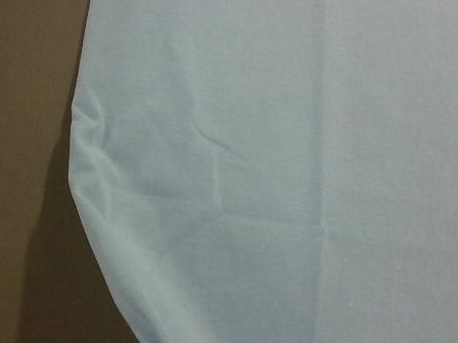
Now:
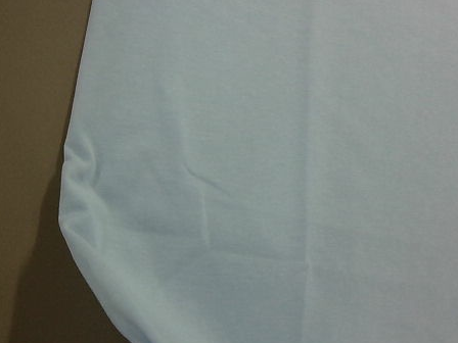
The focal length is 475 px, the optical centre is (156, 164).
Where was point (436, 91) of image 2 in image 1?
[455, 52]
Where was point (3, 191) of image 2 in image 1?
[9, 152]
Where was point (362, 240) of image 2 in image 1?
[379, 204]
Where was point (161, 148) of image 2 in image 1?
[171, 109]
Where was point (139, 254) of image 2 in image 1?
[149, 217]
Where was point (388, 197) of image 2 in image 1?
[407, 161]
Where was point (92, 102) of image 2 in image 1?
[99, 61]
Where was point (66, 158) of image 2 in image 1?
[75, 117]
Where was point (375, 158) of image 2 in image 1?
[393, 121]
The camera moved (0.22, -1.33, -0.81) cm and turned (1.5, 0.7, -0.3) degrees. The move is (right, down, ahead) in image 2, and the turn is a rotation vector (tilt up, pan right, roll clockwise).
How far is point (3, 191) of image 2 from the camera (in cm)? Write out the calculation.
In image 1: (9, 152)
Lens distortion: small
With the camera's turn undone = (9, 152) rotated by (-1.5, -0.7, 0.3) degrees = (3, 164)
Parallax in y = 164 - 191 = -27 px
Pixels from centre = 164 - 164 = 0 px
Depth = (focal length * move down - pixels from centre * move ahead) / parallax = (475 * (-1.33) - 0 * (-0.81)) / (-27) = (-631.75 - 0) / (-27) = -631.75 / (-27) = 23.4 cm
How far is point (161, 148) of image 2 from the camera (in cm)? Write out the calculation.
In image 1: (171, 109)
Lens distortion: small
With the camera's turn undone = (171, 109) rotated by (-1.5, -0.7, 0.3) degrees = (165, 122)
Parallax in y = 122 - 148 = -26 px
Pixels from centre = 122 - 164 = -42 px
Depth = (focal length * move down - pixels from centre * move ahead) / parallax = (475 * (-1.33) - (-42) * (-0.81)) / (-26) = (-631.75 - 34.02) / (-26) = -665.77 / (-26) = 25.6 cm
